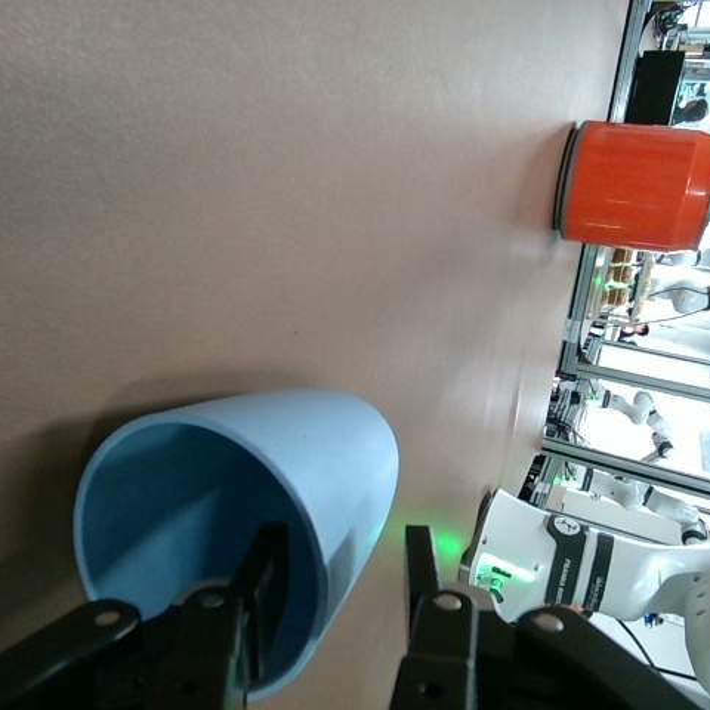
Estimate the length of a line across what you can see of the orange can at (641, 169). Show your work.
True size ≈ 17.3 cm
Edges: (633, 247), (646, 126)
Size in pixels = √((646 − 633)² + (247 − 126)²) = 122 px
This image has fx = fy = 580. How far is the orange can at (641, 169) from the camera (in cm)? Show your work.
Depth = focal length × true size / size in pixels = 580 × 17.3 / 122 = 82.2 cm
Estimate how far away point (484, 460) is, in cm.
77.7
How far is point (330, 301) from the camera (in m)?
0.274
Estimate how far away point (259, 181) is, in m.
0.204
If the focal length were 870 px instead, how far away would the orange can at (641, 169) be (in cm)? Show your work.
Depth = focal length × true size / size in pixels = 870 × 17.3 / 122 = 123.4 cm
